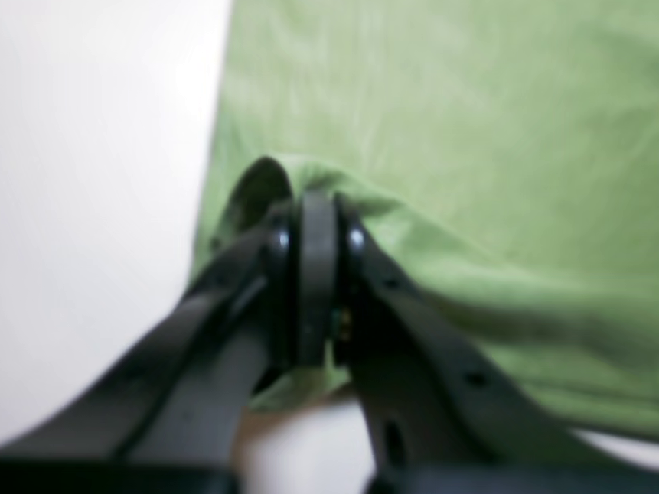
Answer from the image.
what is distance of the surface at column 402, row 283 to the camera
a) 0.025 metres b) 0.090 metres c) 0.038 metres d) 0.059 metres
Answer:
b)
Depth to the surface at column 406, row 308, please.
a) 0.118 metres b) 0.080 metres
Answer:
b)
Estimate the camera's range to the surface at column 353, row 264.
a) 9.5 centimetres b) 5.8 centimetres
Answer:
a)
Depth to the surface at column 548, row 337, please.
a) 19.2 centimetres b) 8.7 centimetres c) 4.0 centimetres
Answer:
a)
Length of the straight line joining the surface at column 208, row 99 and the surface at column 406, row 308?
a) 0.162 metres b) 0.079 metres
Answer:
a)
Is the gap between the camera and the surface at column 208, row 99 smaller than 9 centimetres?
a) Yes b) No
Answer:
b)
